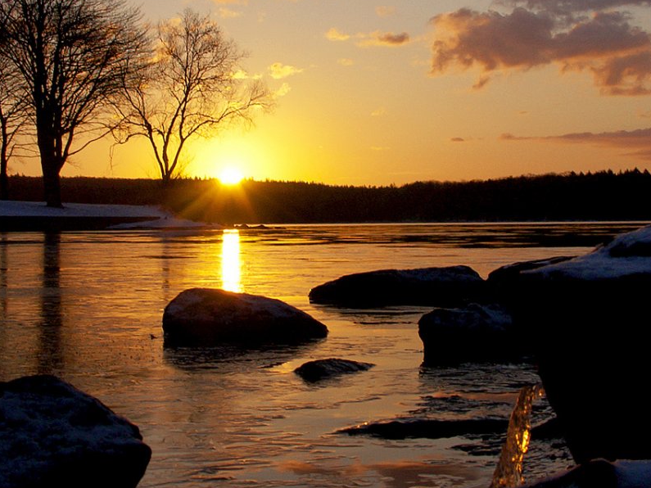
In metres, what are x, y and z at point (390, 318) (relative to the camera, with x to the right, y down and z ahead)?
(0.67, 0.76, 12.00)

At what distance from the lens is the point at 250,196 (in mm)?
67533

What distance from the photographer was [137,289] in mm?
15216

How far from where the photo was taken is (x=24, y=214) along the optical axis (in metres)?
43.7

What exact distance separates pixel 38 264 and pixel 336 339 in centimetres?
1193

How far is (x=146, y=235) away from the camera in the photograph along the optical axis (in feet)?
126

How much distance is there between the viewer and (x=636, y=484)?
340 centimetres

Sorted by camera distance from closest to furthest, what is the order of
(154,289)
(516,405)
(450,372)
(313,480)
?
(313,480) → (516,405) → (450,372) → (154,289)

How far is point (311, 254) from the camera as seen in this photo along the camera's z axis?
81.3 ft

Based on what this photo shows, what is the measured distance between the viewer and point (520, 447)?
5636 mm

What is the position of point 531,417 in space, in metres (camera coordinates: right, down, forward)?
(1.16, 0.97, 6.60)

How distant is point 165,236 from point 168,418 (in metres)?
31.1

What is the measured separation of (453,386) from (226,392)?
4.94 feet

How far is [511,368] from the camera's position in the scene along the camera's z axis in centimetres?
855

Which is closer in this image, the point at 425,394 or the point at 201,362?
the point at 425,394

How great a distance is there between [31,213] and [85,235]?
22.3 feet

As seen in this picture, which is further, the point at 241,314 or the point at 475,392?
the point at 241,314

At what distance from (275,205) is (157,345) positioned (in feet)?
200

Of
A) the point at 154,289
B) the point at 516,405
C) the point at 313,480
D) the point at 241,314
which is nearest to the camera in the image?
the point at 313,480

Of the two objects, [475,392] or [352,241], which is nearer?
[475,392]

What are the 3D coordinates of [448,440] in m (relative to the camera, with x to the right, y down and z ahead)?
(0.62, 0.99, 5.92)

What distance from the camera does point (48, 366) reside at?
8.34 meters

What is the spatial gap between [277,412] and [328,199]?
213 ft
